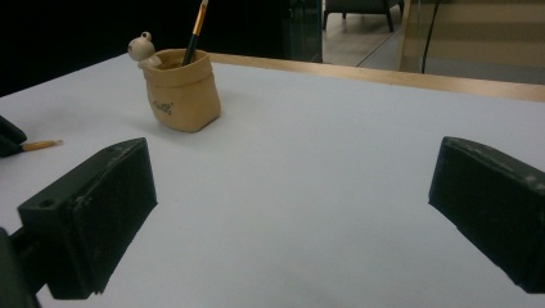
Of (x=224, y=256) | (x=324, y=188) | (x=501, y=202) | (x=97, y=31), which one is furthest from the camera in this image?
(x=97, y=31)

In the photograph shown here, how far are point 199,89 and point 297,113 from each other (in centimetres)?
11.7

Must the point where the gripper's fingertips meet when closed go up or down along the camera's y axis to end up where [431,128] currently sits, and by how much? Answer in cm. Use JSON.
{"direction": "up", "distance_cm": 3.1}

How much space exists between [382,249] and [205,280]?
11.5 cm

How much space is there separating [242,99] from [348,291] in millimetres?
287

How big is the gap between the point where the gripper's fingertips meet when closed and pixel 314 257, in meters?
0.093

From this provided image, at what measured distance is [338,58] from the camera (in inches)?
99.15

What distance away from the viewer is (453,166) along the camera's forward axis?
3.08 inches

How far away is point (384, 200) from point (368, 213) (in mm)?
19

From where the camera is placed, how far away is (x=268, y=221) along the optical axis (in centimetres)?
20.9

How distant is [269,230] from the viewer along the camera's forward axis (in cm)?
20.2

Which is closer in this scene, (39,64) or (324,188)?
(324,188)

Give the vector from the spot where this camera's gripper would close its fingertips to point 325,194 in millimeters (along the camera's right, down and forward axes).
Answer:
(34, 26, 112)

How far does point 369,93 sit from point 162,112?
0.842ft

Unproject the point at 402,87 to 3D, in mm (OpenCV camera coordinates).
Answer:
(169, -85, 360)

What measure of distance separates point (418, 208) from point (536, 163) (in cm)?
11.2

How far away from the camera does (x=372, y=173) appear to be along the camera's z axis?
237 mm

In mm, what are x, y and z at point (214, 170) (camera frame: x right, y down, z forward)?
(-55, 16, 267)

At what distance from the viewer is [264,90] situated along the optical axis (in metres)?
0.402

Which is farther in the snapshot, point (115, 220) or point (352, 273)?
point (352, 273)

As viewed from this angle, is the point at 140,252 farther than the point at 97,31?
No

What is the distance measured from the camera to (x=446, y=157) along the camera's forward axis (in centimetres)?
8.0

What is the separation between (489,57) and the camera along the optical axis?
1.247 meters

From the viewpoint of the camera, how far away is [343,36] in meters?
3.074

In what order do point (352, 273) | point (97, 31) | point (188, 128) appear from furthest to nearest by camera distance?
point (97, 31), point (188, 128), point (352, 273)

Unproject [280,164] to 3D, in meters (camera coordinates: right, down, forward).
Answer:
(0.008, 0.010, 0.261)

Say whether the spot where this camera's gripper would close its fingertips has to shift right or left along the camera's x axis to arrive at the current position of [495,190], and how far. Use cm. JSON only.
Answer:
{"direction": "right", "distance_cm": 4.5}
